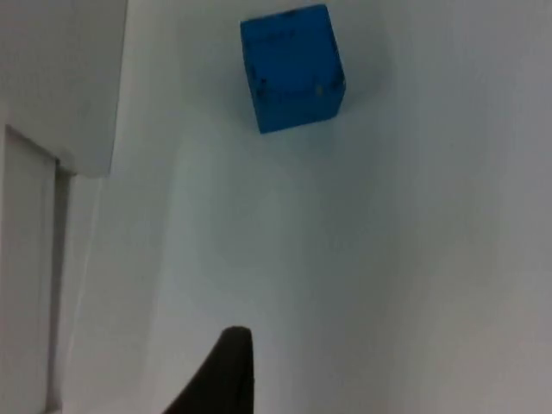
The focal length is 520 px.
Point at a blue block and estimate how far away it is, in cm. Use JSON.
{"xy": [296, 77], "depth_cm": 27.6}
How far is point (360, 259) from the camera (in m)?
0.312
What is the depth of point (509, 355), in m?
0.303
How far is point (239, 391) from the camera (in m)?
0.090
